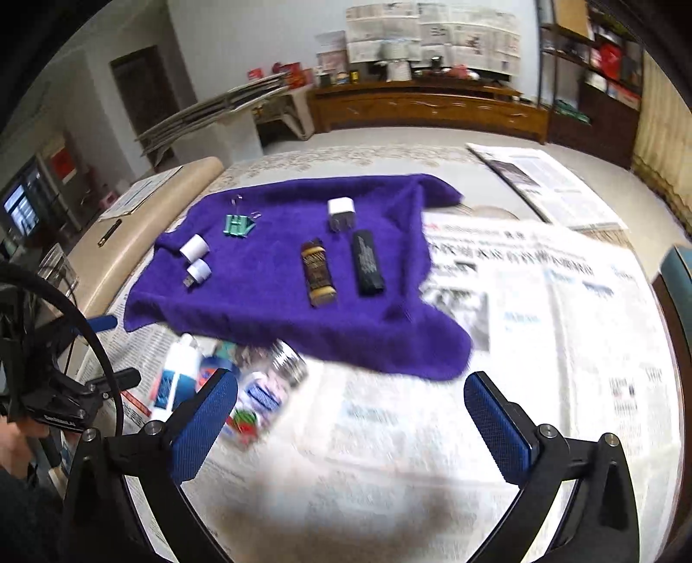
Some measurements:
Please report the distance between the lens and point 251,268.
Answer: ~0.28 m
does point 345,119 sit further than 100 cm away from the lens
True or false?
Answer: True
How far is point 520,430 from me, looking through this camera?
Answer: ~0.06 m
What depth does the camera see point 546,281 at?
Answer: ~0.21 m
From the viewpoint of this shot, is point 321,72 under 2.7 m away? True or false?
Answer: True
